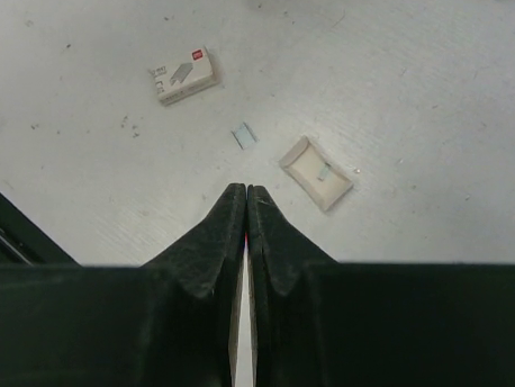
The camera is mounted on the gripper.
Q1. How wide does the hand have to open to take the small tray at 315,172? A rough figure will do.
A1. My estimate is 3 cm.

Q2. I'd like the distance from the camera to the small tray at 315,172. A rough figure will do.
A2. 34 cm.

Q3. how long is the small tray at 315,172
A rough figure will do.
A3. Roughly 5 cm.

